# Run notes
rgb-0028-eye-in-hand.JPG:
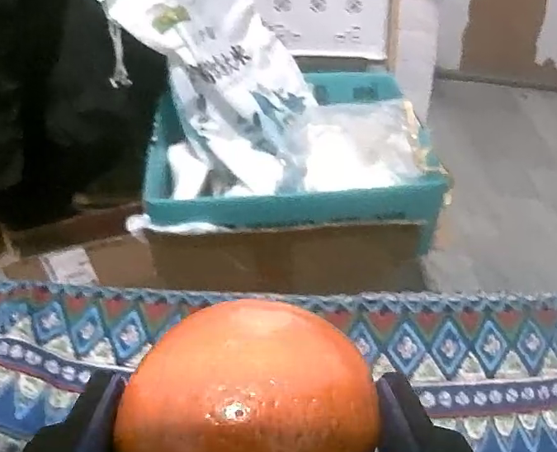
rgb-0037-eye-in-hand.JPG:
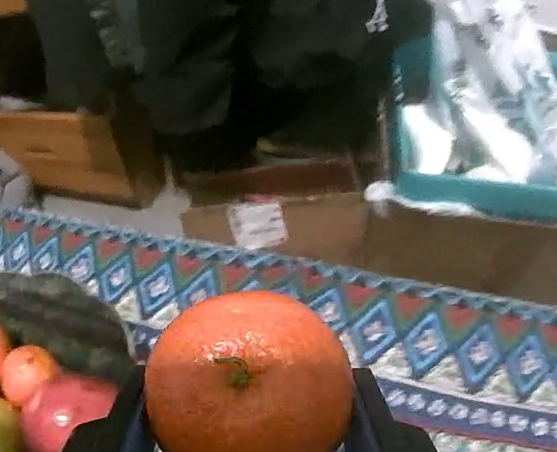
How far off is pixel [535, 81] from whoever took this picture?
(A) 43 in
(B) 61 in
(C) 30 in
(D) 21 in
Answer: (D)
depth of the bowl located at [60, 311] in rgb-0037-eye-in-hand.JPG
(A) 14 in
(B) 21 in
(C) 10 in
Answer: (A)
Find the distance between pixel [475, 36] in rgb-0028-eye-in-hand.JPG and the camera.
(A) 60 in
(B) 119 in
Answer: (A)
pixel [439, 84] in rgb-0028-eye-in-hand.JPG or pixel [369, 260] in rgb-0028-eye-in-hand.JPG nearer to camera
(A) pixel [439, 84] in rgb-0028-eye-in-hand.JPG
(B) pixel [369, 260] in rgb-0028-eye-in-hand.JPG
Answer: (B)
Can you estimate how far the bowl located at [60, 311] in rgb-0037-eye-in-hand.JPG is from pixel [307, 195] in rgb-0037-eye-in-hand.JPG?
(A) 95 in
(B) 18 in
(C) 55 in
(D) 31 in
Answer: (B)
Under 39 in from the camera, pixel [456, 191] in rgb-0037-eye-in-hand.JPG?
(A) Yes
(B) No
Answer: (A)
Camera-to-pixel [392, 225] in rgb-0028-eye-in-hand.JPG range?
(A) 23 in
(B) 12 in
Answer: (A)
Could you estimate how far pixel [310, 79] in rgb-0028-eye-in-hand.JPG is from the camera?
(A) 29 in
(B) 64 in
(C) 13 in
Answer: (A)
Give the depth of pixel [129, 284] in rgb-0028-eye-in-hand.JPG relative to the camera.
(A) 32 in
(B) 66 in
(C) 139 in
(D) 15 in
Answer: (A)
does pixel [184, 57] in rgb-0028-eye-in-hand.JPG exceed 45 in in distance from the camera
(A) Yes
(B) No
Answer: (B)
